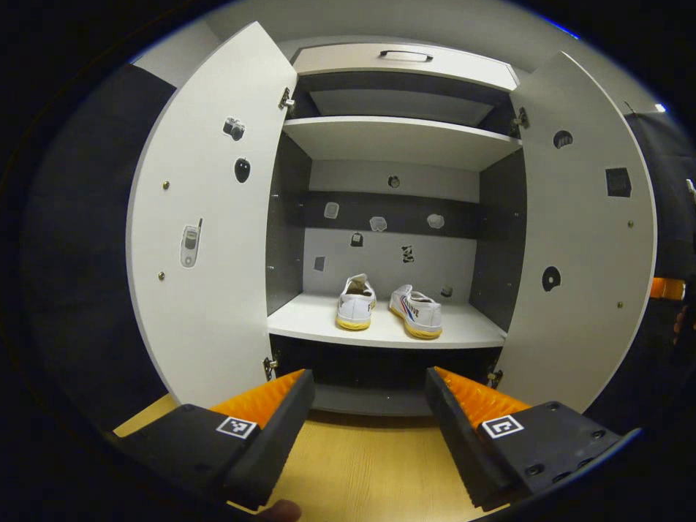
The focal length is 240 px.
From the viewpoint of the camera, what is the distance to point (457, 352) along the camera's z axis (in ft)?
1.973

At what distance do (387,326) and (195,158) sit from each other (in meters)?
0.450

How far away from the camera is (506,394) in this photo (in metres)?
0.277

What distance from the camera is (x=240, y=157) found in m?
0.281

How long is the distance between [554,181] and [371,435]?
0.696 metres

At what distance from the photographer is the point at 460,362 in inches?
22.06

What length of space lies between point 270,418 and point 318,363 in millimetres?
548

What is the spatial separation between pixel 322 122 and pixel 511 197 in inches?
16.83

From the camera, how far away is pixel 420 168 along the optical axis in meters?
0.604

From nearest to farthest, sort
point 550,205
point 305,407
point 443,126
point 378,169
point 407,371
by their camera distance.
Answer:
point 305,407 < point 550,205 < point 443,126 < point 407,371 < point 378,169

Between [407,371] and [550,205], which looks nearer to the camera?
[550,205]

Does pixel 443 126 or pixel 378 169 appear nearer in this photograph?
pixel 443 126

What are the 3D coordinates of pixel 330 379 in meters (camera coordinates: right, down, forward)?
(-0.049, 0.327, 0.506)

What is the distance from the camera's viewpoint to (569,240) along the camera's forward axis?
20.4 centimetres

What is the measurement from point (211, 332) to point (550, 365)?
0.461 metres

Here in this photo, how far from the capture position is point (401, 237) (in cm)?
63.0

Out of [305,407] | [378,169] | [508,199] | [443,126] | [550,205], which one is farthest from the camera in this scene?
[378,169]

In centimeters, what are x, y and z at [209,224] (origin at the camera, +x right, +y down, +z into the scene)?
(-17.2, -5.1, 24.9)

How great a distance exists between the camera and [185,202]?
0.660ft

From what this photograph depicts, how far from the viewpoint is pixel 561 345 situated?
186mm

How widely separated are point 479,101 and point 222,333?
0.758 m

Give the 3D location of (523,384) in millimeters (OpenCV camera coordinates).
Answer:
(271, 224, 239)

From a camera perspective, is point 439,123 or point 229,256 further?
point 439,123
